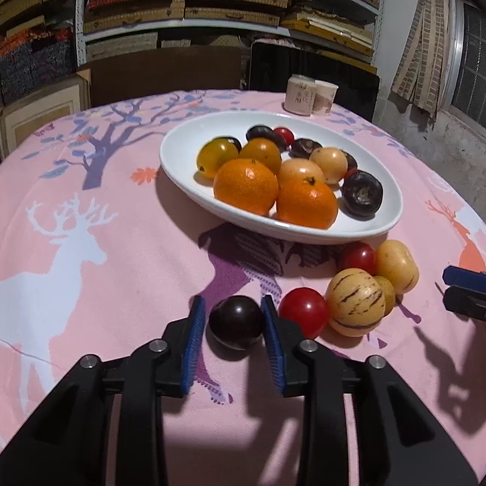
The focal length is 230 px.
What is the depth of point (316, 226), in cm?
14.8
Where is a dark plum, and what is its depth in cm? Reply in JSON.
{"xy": [235, 322], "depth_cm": 10.3}
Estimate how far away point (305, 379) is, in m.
0.07
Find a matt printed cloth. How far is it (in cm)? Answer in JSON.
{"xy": [122, 239], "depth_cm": 16.5}
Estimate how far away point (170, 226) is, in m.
0.18
